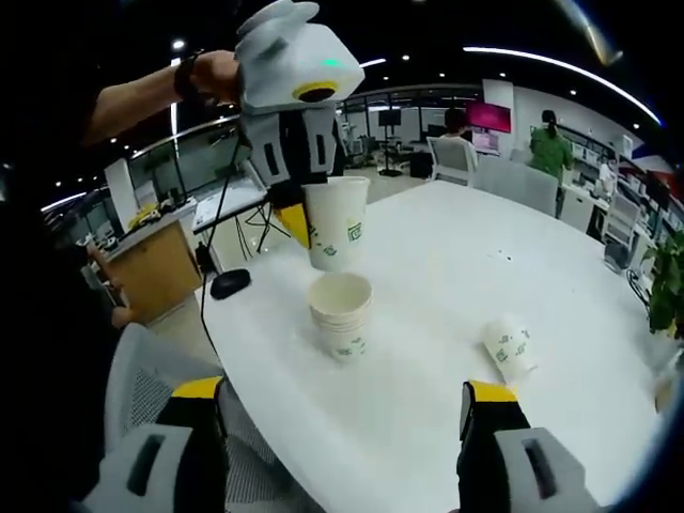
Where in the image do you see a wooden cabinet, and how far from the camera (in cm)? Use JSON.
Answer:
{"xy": [155, 267], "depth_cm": 130.5}

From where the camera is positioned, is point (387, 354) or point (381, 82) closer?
point (387, 354)

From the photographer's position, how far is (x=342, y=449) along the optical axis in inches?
7.63

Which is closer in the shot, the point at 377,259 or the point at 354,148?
the point at 377,259

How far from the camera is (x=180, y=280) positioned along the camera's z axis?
1.504 m

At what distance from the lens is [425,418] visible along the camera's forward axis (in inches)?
8.32

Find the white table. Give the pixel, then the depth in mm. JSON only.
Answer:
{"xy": [449, 267], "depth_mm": 441}

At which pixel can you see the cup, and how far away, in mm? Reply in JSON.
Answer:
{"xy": [509, 346], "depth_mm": 219}

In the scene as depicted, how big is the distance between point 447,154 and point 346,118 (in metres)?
4.471

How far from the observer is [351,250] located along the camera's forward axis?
20.8 cm

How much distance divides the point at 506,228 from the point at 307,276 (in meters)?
0.625

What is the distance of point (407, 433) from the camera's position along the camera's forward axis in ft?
0.658

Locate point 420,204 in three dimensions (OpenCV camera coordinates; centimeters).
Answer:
(28.5, -24.5, 75.8)

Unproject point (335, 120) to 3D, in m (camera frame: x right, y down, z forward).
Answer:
(-0.006, -0.133, 0.164)

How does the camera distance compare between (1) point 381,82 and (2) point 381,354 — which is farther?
(1) point 381,82

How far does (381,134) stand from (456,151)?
148.50 inches

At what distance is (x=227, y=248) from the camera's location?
2171mm

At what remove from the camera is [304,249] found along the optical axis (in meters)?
0.560

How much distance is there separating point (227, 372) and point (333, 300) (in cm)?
20.9

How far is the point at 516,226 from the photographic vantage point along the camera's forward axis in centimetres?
58.4

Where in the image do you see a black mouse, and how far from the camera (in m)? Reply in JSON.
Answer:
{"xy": [229, 283], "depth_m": 0.439}
